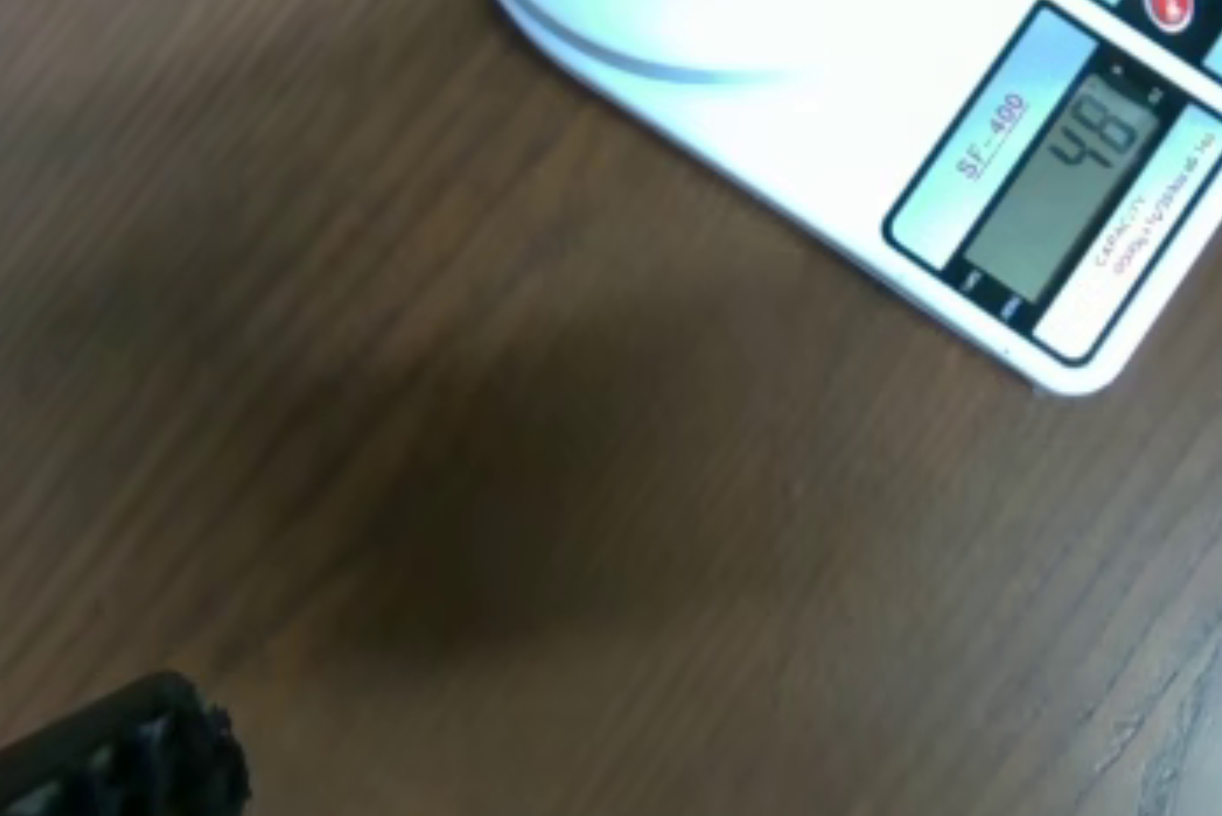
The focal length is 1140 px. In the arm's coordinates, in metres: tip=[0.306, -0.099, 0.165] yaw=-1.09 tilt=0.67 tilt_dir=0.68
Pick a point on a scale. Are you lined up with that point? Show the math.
Scale: pixel (996, 85)
Spot straight below the gripper: (883, 650)
Error right in the picture: about 0.027 m
Error up in the picture: about 0.126 m
Picture right, in the arm's axes = (cos(yaw), sin(yaw)) = (cos(-1.09), sin(-1.09)) = (0.462, -0.887)
Picture up, in the arm's axes = (-sin(yaw), cos(yaw)) = (0.887, 0.462)
Move = error right * picture right + error up * picture up = 0.027 * (0.462, -0.887) + 0.126 * (0.887, 0.462) = (0.124, 0.034) m
Target = tip + move = (0.306, -0.099) + (0.124, 0.034) = (0.430, -0.065) m
Length of the move = sqrt(0.124^2 + 0.034^2) = 0.129 m
Lined up (within 0.02 m)? 0.129 >= 0.02, so no
